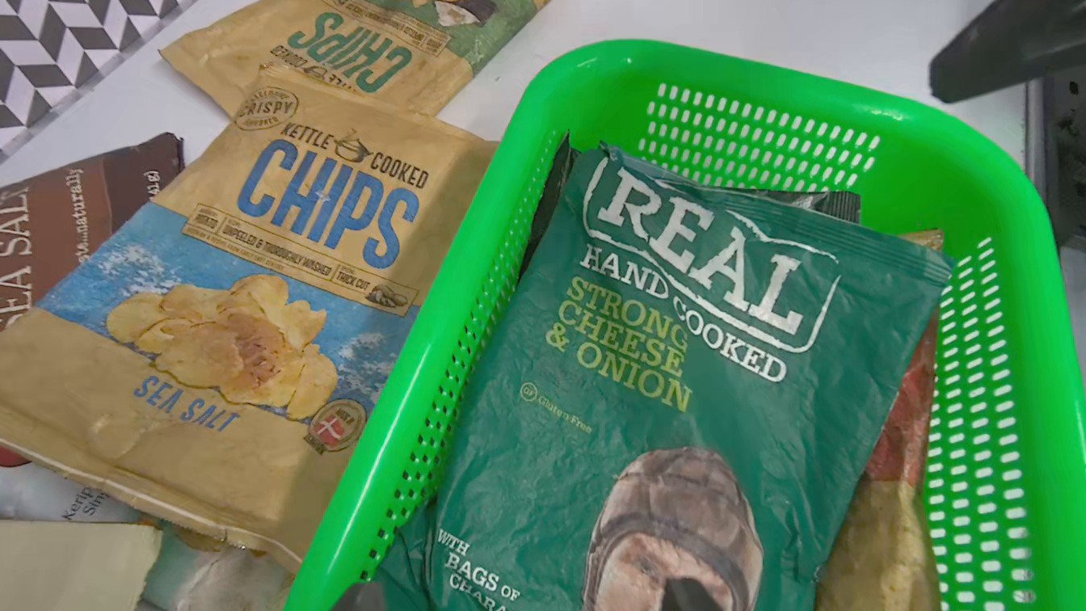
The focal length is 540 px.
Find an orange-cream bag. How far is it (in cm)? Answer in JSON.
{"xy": [190, 377], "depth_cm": 28.4}
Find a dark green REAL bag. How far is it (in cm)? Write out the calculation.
Location: (691, 370)
Endpoints: (467, 391), (839, 526)
Apparent size = √((839 − 467)² + (526 − 391)²) = 396 px
Physical size ≈ 17.2 cm
Distance from the camera = focal length × physical size ÷ apparent size = 540 × 17.2 ÷ 396 = 23.5 cm
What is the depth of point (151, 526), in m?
0.250
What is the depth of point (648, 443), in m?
0.241
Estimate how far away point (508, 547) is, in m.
0.219
